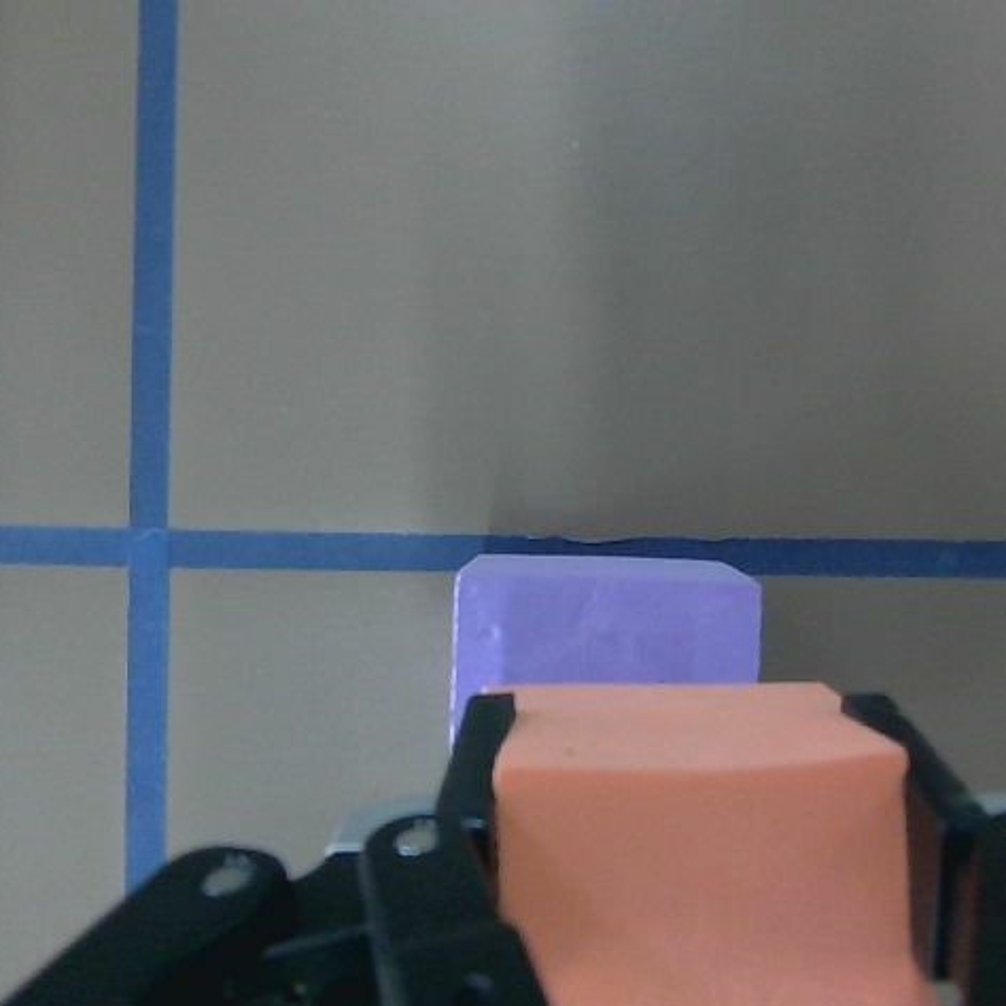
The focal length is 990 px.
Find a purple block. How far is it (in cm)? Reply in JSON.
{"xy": [538, 616], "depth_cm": 19.7}
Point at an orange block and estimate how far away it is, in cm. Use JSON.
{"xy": [703, 850], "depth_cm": 12.3}
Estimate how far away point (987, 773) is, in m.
0.261
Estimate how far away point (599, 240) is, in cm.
25.8
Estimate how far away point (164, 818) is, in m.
0.256
